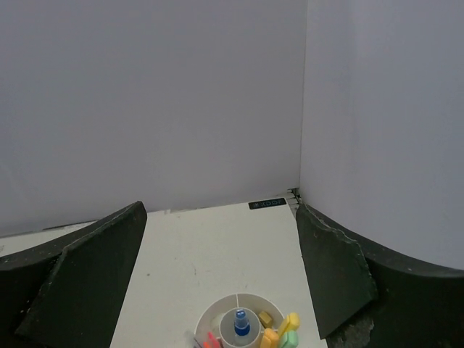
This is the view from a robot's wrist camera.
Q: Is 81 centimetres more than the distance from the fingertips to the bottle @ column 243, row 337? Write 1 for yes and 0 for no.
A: 1
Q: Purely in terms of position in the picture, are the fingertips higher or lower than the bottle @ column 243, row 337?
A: Higher.
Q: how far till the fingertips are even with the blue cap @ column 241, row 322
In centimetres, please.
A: ~1.4 centimetres.
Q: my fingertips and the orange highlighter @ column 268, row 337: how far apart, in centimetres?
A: ~31.8 centimetres.
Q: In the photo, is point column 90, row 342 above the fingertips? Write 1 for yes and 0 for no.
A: 0.
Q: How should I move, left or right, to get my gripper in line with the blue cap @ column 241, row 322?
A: Right.
